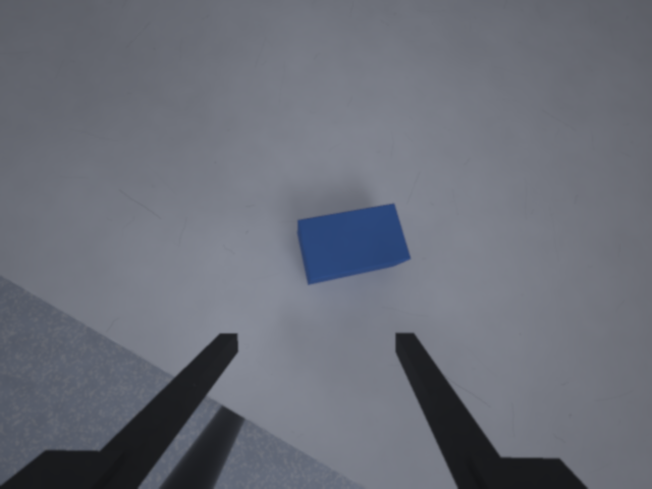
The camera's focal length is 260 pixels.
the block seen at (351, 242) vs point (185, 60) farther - Point (185, 60).
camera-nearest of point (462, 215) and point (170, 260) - Point (170, 260).
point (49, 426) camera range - 84.4 centimetres.
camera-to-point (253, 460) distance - 88.4 centimetres.
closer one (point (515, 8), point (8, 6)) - Point (8, 6).
